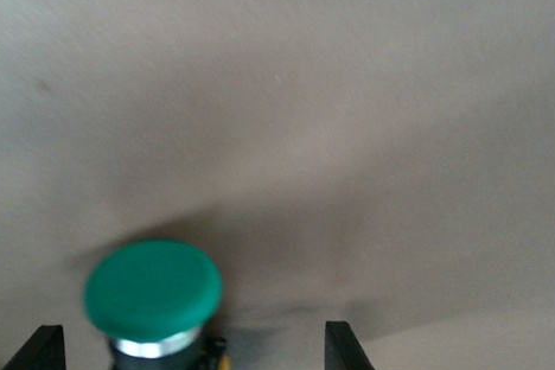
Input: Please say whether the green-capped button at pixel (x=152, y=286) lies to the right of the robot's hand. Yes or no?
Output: no
